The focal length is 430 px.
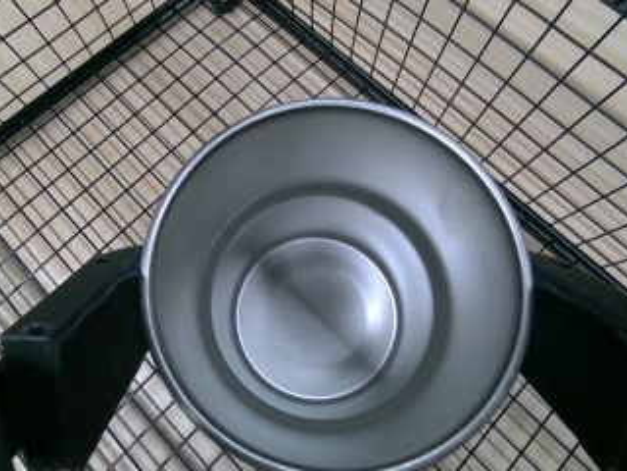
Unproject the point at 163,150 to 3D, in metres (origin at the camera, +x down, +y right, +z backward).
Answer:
(-0.039, -0.069, -0.190)

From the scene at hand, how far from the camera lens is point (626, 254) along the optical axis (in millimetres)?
188

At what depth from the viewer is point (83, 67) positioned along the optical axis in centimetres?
19.4

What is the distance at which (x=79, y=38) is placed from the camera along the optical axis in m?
0.206

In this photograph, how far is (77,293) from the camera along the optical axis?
6.3 cm

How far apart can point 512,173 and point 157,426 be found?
0.599 ft

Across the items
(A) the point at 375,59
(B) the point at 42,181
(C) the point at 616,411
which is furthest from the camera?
(A) the point at 375,59

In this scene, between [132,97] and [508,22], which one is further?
[508,22]

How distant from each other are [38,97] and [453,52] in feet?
0.652

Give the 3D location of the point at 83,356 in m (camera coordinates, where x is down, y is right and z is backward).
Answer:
(0.018, -0.033, -0.059)

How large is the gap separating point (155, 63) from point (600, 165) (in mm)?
211

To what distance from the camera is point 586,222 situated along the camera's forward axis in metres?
0.191

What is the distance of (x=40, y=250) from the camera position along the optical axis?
173 mm

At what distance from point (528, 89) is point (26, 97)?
0.240 metres

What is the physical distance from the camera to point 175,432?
0.159 metres

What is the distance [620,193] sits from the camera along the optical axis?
0.196 metres
